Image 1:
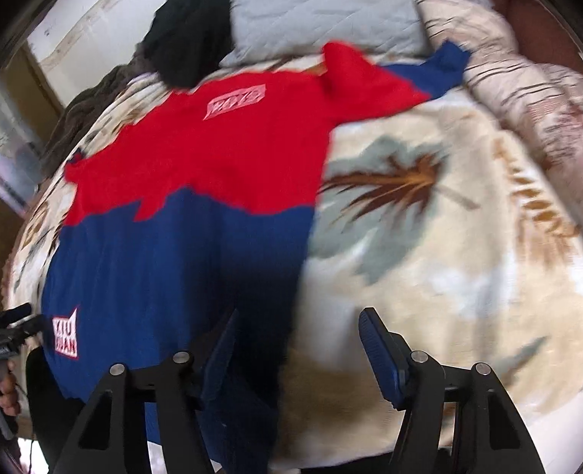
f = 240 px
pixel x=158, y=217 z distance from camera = 18 cm.
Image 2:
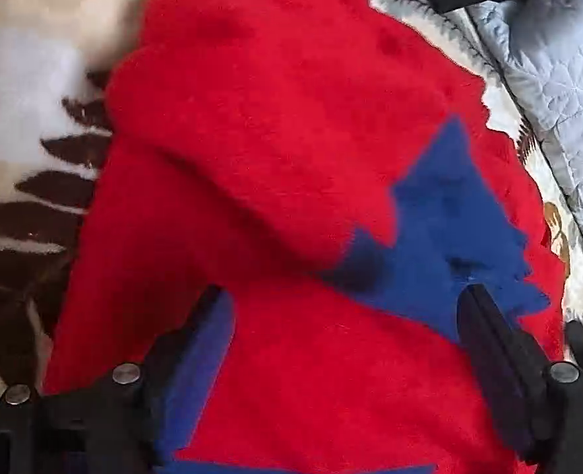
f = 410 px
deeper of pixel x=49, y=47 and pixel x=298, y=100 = Pixel x=298, y=100.
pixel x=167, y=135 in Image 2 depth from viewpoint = 11 cm.
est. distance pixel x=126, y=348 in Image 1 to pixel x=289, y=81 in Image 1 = 36 cm.
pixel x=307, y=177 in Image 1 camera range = 18 cm.
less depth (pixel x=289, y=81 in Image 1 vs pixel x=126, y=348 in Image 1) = Pixel x=126, y=348 in Image 1.
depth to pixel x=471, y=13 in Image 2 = 37 cm.
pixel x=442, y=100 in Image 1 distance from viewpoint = 20 cm.
